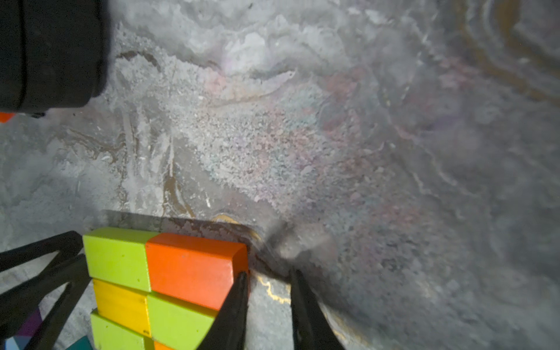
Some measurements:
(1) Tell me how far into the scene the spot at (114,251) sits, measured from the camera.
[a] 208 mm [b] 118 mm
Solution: [b] 118 mm
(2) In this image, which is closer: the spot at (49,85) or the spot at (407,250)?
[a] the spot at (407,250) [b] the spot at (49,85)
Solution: [a] the spot at (407,250)
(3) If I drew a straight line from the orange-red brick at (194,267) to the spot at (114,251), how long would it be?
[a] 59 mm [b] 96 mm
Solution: [a] 59 mm
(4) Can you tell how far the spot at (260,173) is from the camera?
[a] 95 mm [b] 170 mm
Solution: [a] 95 mm
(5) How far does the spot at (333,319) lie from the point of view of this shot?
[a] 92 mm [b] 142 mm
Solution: [a] 92 mm
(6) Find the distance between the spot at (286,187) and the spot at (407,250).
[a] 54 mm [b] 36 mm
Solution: [a] 54 mm
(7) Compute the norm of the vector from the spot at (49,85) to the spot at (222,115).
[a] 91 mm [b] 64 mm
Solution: [a] 91 mm
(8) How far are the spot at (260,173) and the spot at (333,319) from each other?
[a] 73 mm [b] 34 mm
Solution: [a] 73 mm
